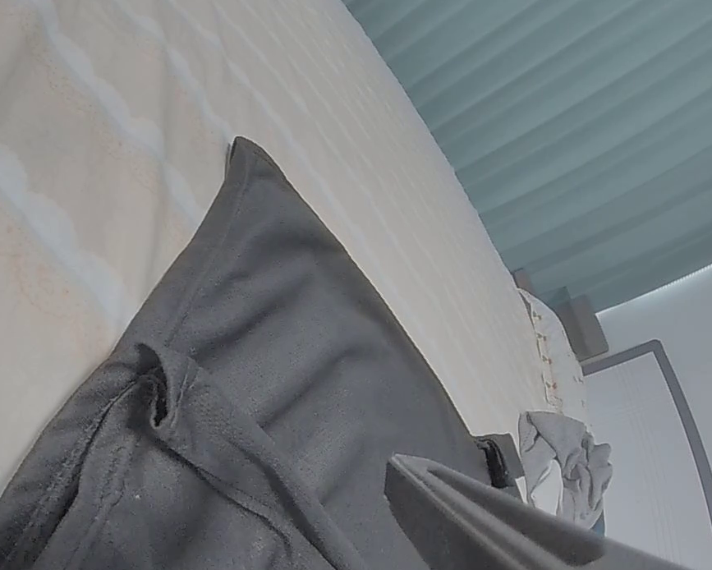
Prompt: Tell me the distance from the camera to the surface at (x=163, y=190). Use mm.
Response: Around 181 millimetres.

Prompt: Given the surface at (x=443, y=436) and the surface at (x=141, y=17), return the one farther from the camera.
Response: The surface at (x=443, y=436).

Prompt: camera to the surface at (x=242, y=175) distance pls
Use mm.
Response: Around 234 millimetres.

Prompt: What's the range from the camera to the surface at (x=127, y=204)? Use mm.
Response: Around 158 millimetres.

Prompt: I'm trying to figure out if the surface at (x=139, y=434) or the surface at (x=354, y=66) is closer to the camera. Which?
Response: The surface at (x=139, y=434).

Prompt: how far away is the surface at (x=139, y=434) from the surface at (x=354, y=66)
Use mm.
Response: Around 731 millimetres.

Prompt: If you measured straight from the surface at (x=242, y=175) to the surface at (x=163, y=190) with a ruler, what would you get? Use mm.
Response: Around 62 millimetres.

